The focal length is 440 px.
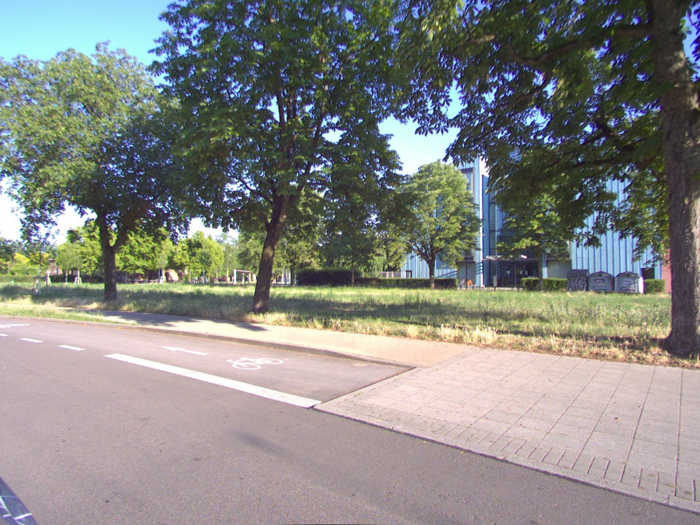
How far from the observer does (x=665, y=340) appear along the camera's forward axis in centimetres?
707

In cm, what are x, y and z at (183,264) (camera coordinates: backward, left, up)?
(-7434, 2872, -41)

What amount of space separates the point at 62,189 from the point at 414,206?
13.0 m

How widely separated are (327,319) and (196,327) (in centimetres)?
336

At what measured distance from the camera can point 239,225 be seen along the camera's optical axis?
1371cm

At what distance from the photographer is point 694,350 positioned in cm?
656

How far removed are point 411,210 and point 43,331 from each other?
10.6 metres

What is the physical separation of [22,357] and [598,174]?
13636 mm

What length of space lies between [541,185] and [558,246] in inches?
845

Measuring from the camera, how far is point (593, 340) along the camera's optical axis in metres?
7.56

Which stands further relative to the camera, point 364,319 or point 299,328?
point 364,319

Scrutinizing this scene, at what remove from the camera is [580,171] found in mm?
10563

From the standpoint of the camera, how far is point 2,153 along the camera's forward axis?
1542 centimetres

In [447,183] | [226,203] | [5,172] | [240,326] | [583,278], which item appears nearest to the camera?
[240,326]

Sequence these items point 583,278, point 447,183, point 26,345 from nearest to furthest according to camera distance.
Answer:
1. point 26,345
2. point 583,278
3. point 447,183

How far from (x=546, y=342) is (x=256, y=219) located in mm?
10240

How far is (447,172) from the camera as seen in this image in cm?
3621

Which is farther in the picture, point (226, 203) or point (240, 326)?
point (226, 203)

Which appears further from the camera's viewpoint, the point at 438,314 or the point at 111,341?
the point at 438,314

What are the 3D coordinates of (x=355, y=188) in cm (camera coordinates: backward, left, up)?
(-1149, -12, 190)

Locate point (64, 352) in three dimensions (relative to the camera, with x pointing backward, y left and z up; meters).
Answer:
(-8.04, 5.39, -1.66)

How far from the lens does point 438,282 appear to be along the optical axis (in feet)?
140

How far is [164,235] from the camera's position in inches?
724
